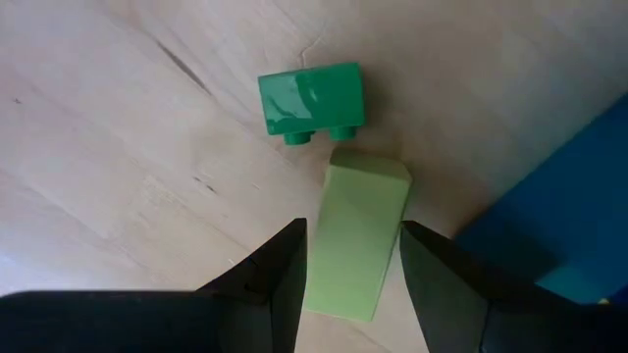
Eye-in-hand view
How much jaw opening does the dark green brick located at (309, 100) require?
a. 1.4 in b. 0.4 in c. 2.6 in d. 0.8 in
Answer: d
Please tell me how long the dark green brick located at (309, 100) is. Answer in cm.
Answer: 3.2 cm
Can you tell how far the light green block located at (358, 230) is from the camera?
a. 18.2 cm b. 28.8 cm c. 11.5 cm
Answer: c
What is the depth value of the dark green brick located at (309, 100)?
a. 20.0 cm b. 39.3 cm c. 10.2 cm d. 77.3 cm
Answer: c
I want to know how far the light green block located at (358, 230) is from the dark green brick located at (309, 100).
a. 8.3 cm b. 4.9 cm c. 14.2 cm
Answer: b
